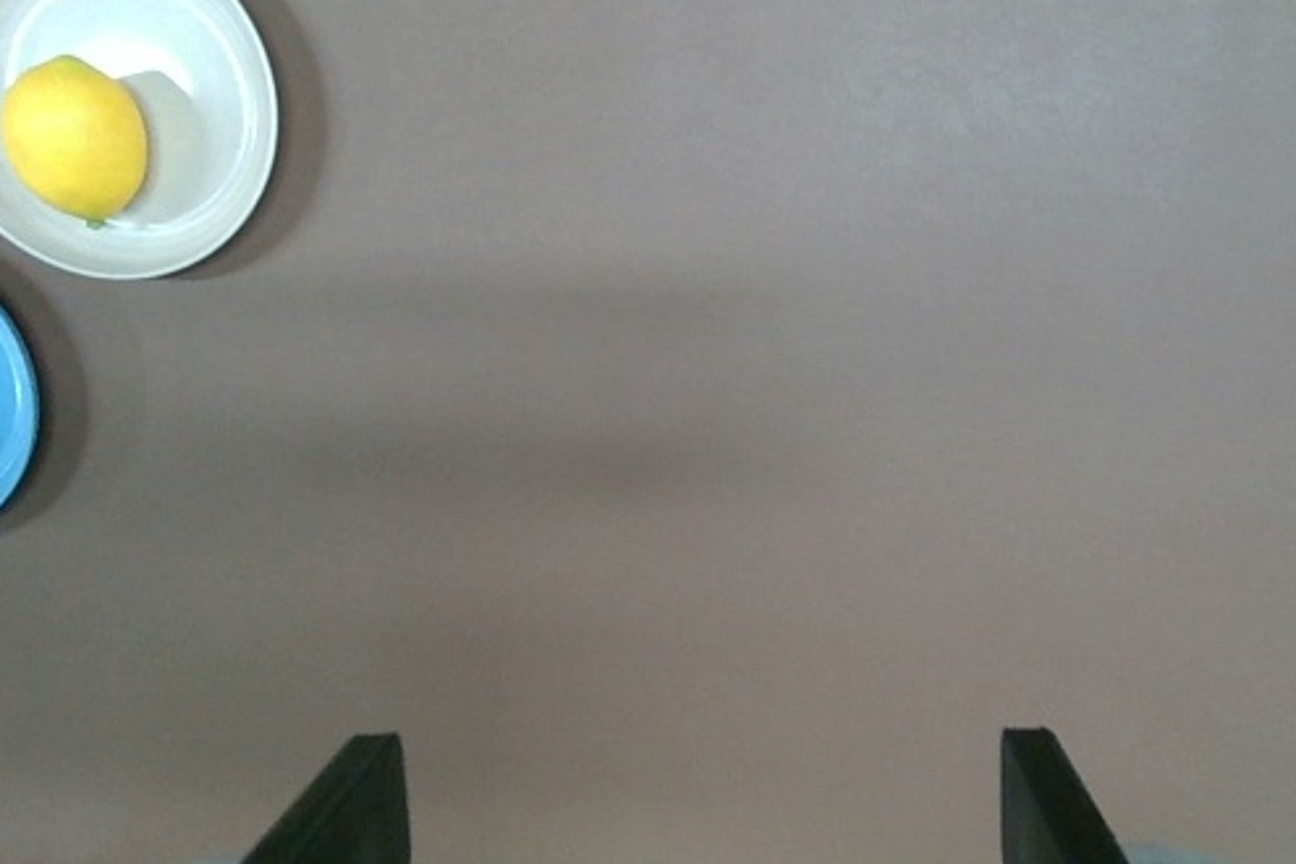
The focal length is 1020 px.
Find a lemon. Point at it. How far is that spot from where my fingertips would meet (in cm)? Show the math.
Where the fingertips would meet: pixel (706, 744), depth ≈ 16.4 cm
Lemon: pixel (72, 140), depth ≈ 53.3 cm
Forward = object depth - fingertip depth = 53.3 - 16.4 = 36.9 cm
Right of the fingertips ≈ -36.2 cm
Down from the fingertips ≈ -18.5 cm
Straight-line distance = sqrt(forward^2 + right^2 + down^2) = sqrt(36.9^2 + (-36.2)^2 + (-18.5)^2) = 54.9 cm
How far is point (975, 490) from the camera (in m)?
0.61
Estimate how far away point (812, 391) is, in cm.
60.1
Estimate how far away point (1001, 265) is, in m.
0.58
